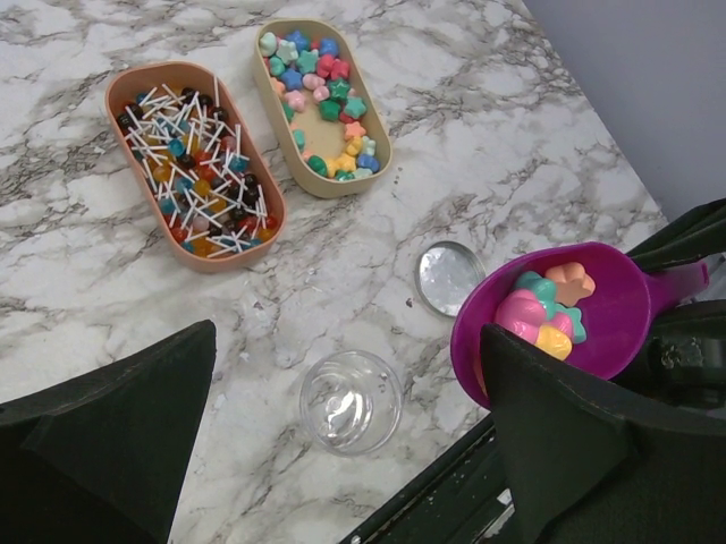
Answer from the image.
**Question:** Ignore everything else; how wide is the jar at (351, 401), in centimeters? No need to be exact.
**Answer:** Close to 10 cm.

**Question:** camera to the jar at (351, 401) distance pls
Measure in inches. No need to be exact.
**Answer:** 16 in or so.

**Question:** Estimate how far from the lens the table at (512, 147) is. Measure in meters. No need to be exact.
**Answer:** Depth: 0.58 m.

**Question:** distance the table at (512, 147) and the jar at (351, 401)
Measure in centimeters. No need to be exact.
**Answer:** Roughly 39 cm in a straight line.

